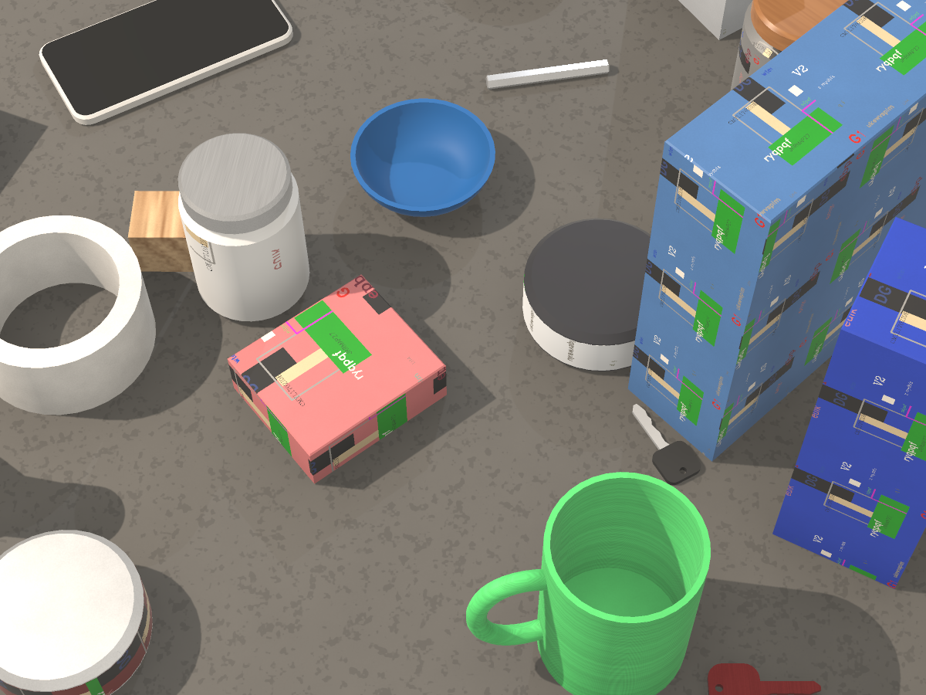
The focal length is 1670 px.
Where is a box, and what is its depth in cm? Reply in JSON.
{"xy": [338, 378], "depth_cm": 88.2}
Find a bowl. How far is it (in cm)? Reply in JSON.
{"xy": [423, 157], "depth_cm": 99.9}
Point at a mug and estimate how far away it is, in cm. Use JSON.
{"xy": [613, 571], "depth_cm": 85.1}
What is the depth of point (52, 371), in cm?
87.1
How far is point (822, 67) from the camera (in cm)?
76.0
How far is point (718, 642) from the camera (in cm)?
83.3
